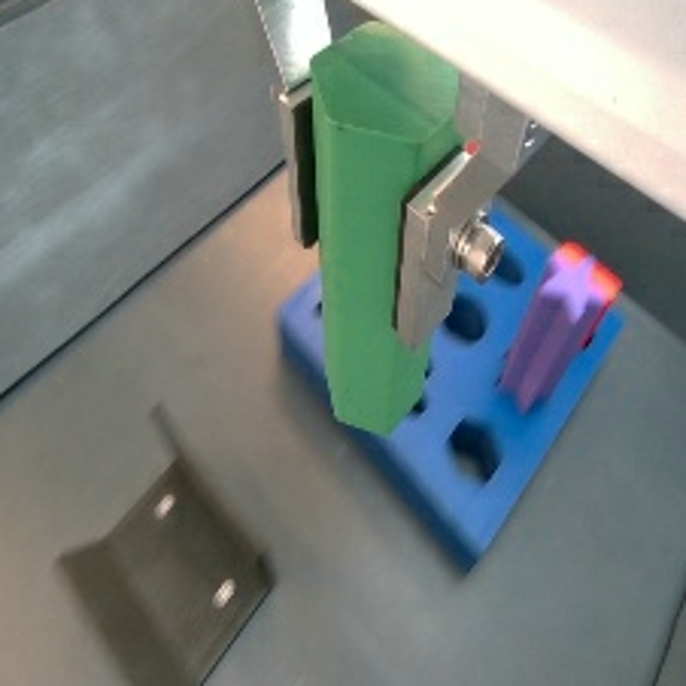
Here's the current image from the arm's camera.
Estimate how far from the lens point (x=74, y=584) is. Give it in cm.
33 cm.
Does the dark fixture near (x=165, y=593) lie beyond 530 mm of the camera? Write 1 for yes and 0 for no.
0
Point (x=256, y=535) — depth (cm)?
39 cm.
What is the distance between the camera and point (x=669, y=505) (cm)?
41 cm.
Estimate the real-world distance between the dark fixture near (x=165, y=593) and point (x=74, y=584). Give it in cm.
6 cm.
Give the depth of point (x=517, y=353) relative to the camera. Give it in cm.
37 cm.
